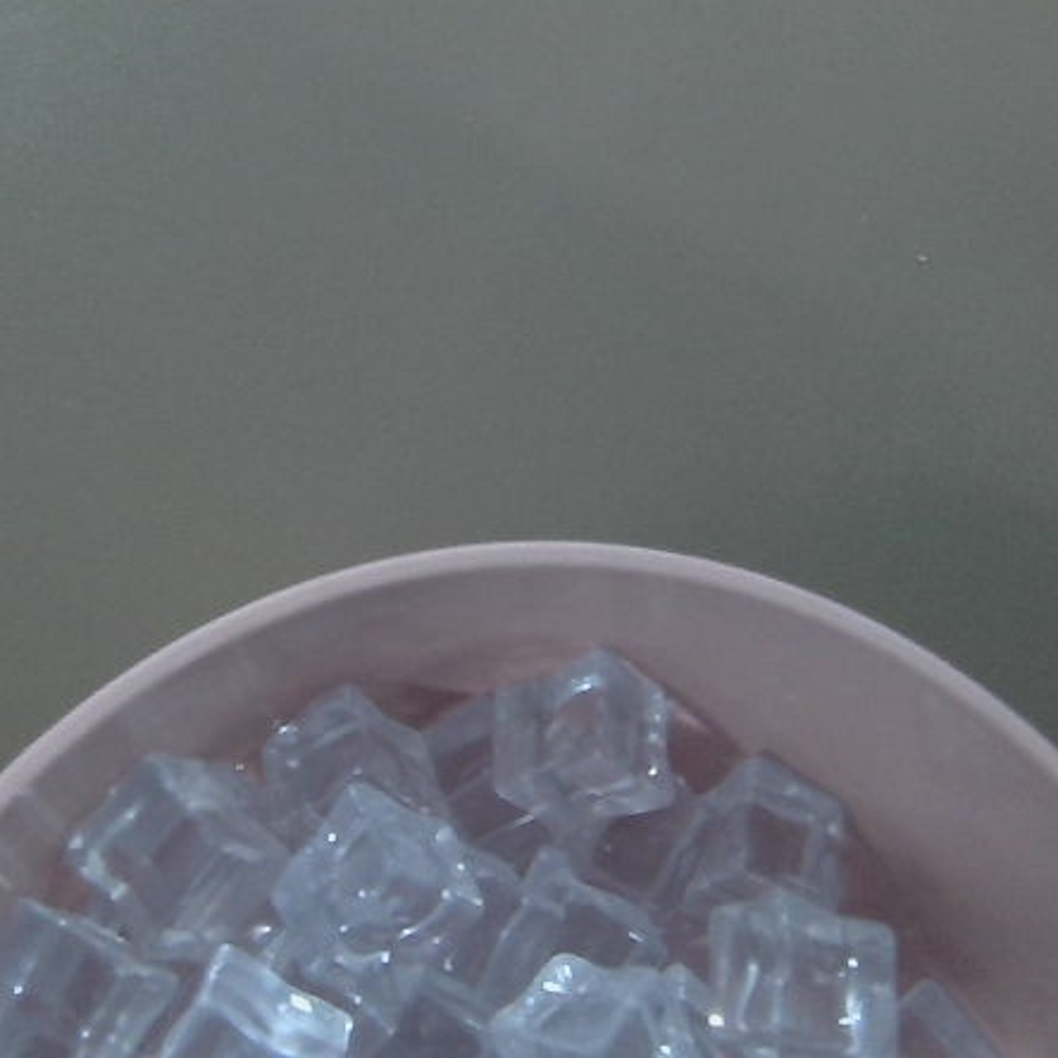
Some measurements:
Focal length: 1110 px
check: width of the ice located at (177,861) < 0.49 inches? no
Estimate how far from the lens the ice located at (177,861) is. around 17.0 centimetres
